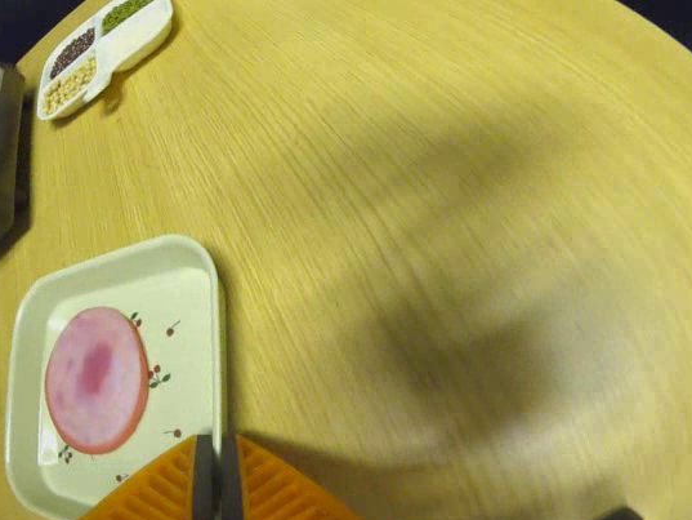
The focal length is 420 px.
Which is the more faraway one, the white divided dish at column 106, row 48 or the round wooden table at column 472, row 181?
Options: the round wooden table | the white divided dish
the white divided dish
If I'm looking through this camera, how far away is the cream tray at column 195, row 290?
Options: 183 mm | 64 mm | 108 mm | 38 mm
183 mm
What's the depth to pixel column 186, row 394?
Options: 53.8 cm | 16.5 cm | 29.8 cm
16.5 cm
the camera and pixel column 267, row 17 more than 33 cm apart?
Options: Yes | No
No
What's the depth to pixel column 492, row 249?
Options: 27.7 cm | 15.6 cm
15.6 cm
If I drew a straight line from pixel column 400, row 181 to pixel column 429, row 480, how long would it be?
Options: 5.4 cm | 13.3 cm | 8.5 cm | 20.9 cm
13.3 cm
